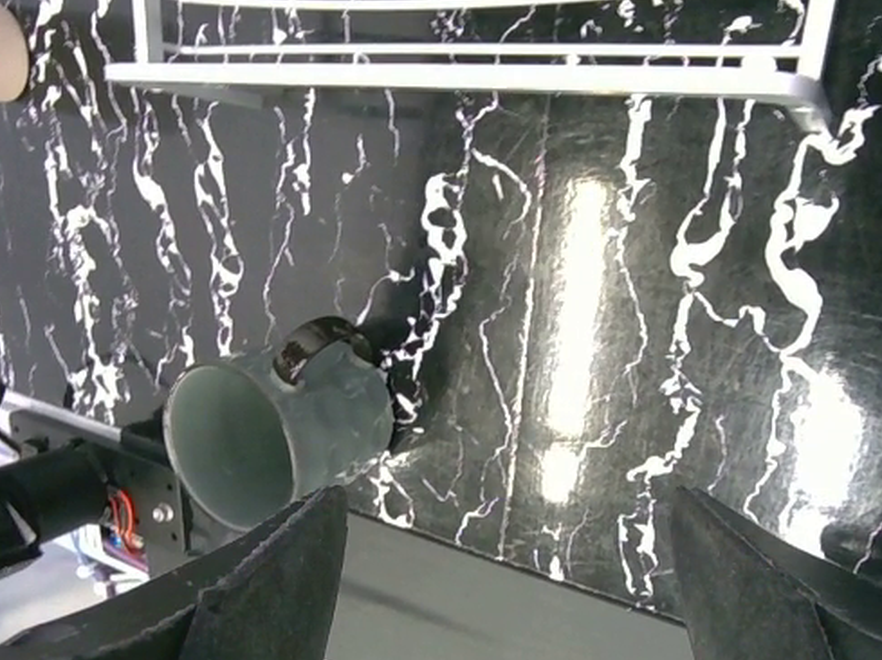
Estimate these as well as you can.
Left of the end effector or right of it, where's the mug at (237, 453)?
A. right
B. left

B.

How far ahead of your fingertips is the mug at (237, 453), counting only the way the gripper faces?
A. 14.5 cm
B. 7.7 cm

A.

